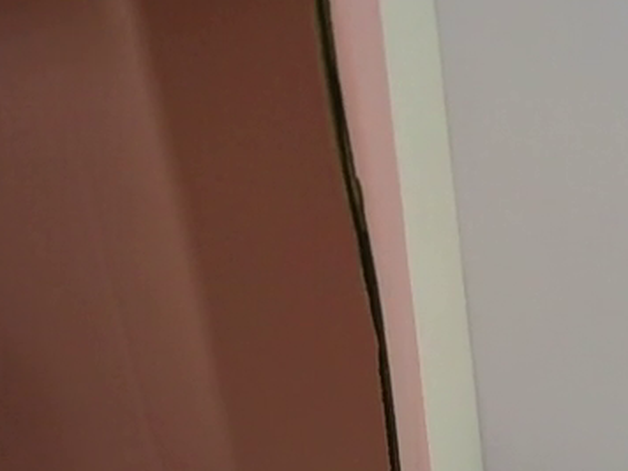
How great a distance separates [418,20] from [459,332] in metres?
0.208

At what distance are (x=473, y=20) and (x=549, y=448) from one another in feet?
1.015

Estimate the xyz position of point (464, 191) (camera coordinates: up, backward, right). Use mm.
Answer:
(31, -478, 106)

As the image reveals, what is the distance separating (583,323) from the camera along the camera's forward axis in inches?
17.95

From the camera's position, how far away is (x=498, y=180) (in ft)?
1.530

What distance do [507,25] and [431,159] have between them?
10.1 cm

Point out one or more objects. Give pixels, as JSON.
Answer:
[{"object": "box", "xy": [99, 228]}]

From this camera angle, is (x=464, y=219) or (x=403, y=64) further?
(x=464, y=219)

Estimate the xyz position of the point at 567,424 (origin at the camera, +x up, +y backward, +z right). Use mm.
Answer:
(-138, -476, 185)

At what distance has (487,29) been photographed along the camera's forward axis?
0.450 m

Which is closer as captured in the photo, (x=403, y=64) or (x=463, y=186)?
(x=403, y=64)

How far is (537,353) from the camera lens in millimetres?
477

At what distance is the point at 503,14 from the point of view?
1.454ft

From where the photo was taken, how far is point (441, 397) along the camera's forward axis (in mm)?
433

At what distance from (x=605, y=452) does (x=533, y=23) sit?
0.301 metres

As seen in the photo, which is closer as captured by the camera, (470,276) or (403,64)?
(403,64)

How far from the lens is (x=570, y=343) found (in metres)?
0.464

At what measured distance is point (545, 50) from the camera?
0.435m
